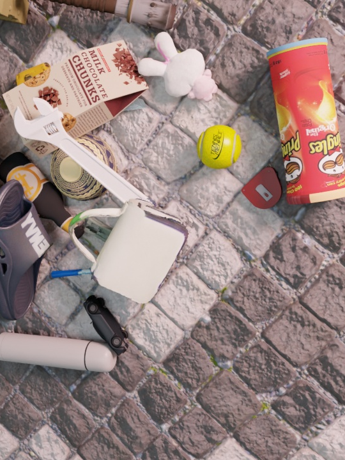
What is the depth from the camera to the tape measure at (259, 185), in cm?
88.1
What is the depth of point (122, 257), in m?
0.894
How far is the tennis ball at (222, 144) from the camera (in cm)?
87.4
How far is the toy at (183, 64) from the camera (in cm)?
89.0
